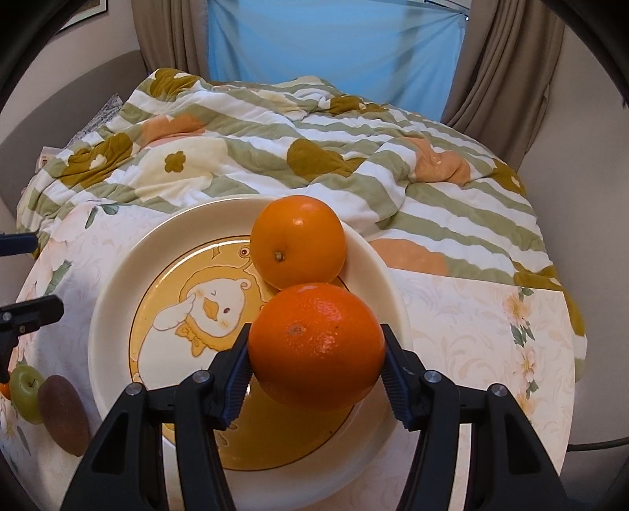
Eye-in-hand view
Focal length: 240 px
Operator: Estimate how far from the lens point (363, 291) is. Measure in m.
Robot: About 0.151 metres.
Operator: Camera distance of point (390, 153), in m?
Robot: About 0.507 metres.
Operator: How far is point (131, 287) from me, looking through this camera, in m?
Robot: About 0.139 metres.
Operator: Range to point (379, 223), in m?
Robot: About 0.432 metres.
